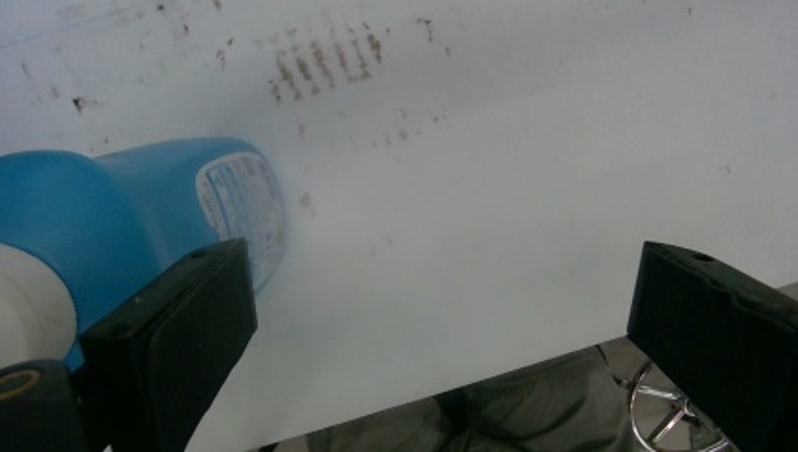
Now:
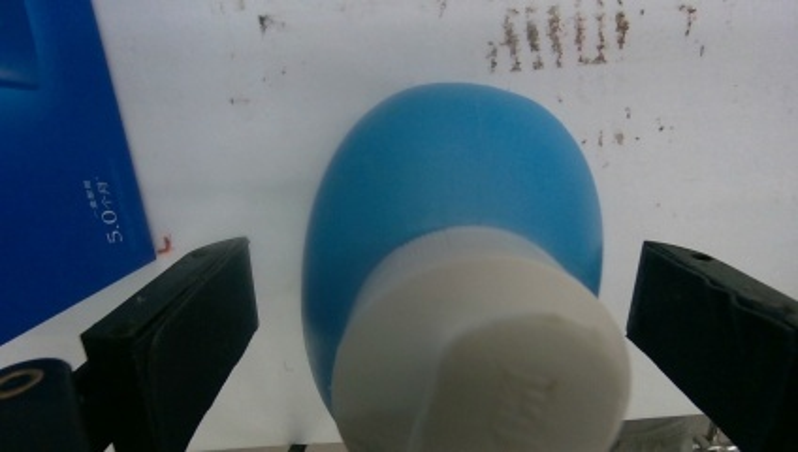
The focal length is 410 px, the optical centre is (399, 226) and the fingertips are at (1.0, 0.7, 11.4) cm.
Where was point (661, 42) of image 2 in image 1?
[411, 51]
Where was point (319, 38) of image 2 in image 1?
[128, 107]
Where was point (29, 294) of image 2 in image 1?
out of view
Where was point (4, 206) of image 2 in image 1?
out of view
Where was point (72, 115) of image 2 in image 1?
out of view
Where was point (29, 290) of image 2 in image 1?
out of view
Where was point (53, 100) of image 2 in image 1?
out of view
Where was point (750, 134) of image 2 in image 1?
[511, 109]
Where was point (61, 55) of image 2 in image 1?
out of view
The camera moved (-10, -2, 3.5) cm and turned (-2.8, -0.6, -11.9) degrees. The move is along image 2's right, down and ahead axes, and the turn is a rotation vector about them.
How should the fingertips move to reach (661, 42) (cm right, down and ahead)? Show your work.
Same point in image 1: (411, 51)
Lens distortion: small
Without the rotation = (411, 51) rotated by (2.8, 0.6, 11.9) degrees = (454, 34)
Disparity in x = 454 - 661 = -207 px
Pixels from centre = 454 - 399 = 55 px
Depth = (focal length * move right - pixels from centre * move ahead) / disparity = (410 * (-10) - 55 * 3.5) / (-207) = (-4100 - 192.5) / (-207) = -4292.5 / (-207) = 20.7 cm
Right of the camera ~ 13.4 cm
Down from the camera ~ -9.4 cm
From the fingertips = (right, down, depth) - fingertips = (13.4, -9.4, 20.7) - (1.0, 0.7, 11.4) = (12.4, -10.1, 9.3) cm
Would the fingertips close on that exact spot? no
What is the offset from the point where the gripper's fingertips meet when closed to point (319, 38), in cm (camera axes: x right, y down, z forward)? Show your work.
Same point in image 1: (128, 107)
Lens distortion: small
Without the rotation = (128, 107) rotated by (2.8, 0.6, 11.9) degrees = (162, 32)
Disparity in x = 162 - 319 = -157 px
Pixels from centre = 162 - 399 = -237 px
Depth = (focal length * move right - pixels from centre * move ahead) / disparity = (410 * (-10) - (-237) * 3.5) / (-157) = (-4100 - (-829.5)) / (-157) = -3270.5 / (-157) = 20.8 cm
Right of the camera = (x - centre x) * depth / focal length = (319 - 399) * 20.8 / 410 = -4.1 cm
Down from the camera = (y - centre y) * depth / focal length = (38 - 226) * 20.8 / 410 = -9.5 cm
From the fingertips = (right, down, depth) - fingertips = (-4.1, -9.5, 20.8) - (1.0, 0.7, 11.4) = (-5.1, -10.2, 9.4) cm
Would the fingertips close on that exact spot? no
